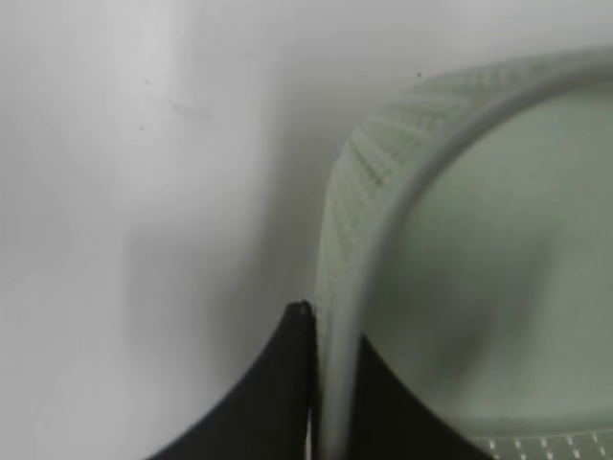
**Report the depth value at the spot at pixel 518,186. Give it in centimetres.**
approximately 16.1 centimetres

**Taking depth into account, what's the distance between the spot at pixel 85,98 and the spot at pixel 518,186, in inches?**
approximately 5.6 inches

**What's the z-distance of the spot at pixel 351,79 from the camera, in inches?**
approximately 6.0 inches

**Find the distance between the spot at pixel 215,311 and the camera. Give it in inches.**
approximately 6.9 inches

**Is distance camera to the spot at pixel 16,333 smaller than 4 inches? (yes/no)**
no

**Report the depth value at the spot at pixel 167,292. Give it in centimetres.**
approximately 17.0 centimetres

